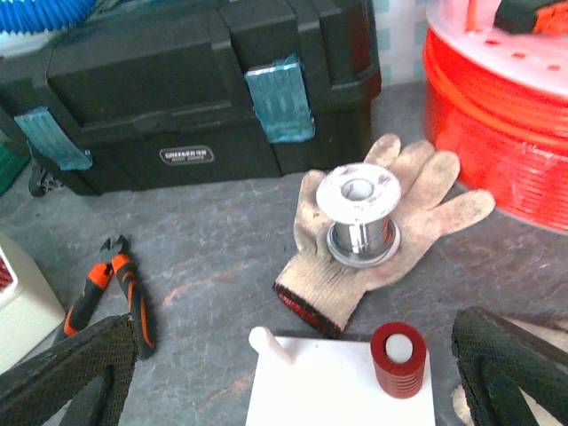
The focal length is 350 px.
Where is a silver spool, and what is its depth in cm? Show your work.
Position in the image: (358, 195)
Edge pixels: (358, 163), (358, 267)
Apparent span = 267 - 163 = 104 px
Actual span ≈ 8.6 cm
Distance from the camera = focal length * actual span / apparent span = 350 * 8.6 / 104 = 28.9 cm
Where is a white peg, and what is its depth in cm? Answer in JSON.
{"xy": [263, 341], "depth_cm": 20.4}
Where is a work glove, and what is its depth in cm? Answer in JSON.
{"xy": [318, 287], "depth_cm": 27.8}
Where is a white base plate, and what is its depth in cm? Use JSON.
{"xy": [330, 388], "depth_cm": 23.0}
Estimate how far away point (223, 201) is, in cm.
39.2
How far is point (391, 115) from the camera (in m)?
0.41
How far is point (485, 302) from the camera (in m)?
0.25
